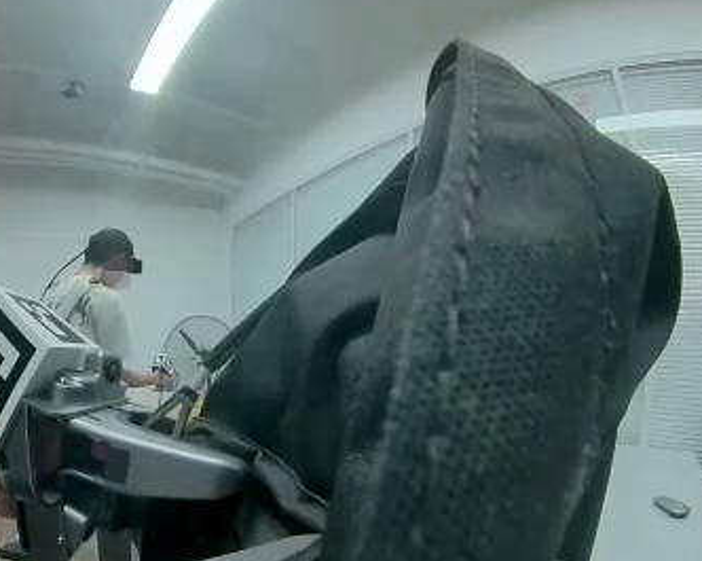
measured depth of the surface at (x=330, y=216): 2.242 m.
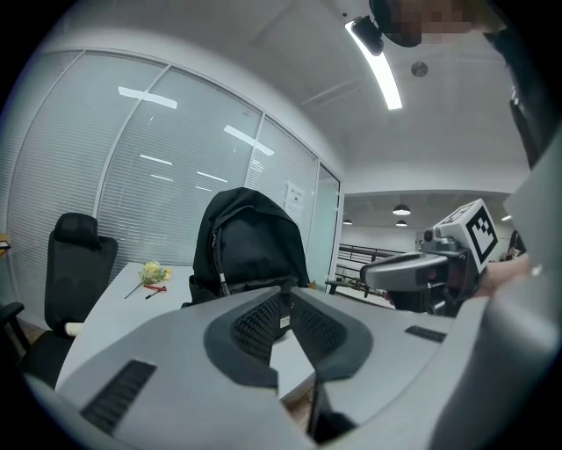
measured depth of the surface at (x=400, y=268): 0.108 m.
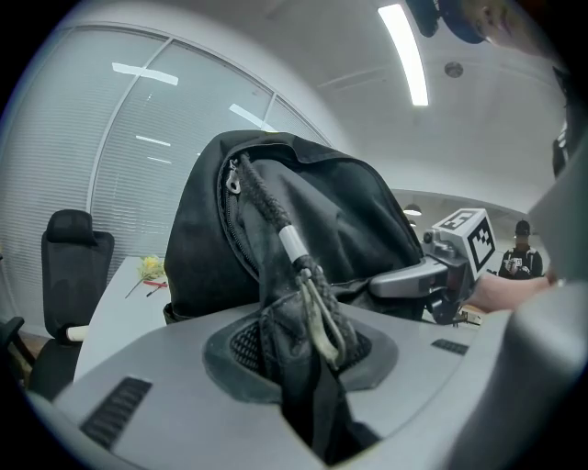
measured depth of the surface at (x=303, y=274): 0.089 m.
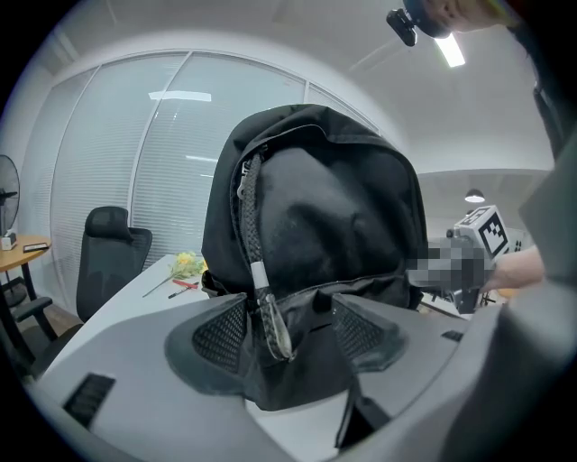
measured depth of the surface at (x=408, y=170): 0.143 m.
